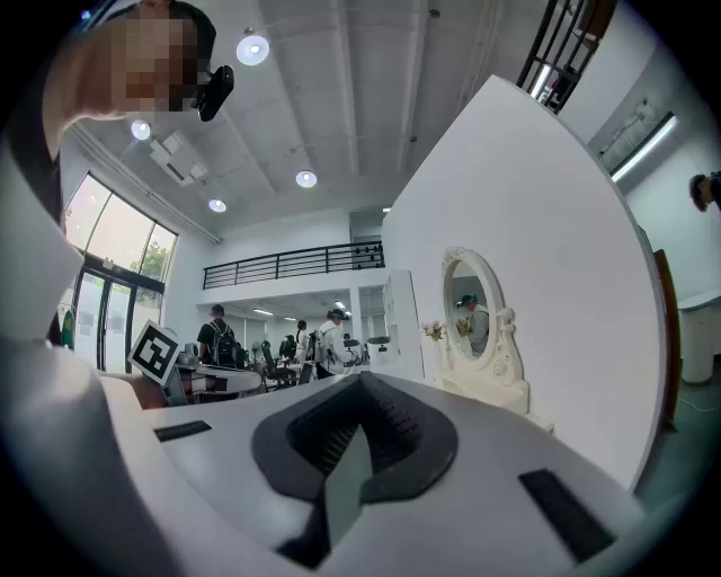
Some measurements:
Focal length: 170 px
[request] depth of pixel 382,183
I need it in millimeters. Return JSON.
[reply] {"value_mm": 5035}
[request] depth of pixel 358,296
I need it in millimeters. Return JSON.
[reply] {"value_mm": 4107}
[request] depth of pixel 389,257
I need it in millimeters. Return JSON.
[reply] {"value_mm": 3563}
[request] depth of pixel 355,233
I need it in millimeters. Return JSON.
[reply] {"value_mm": 5082}
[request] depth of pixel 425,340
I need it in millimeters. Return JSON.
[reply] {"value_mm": 1684}
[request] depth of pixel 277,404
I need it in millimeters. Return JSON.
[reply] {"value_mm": 66}
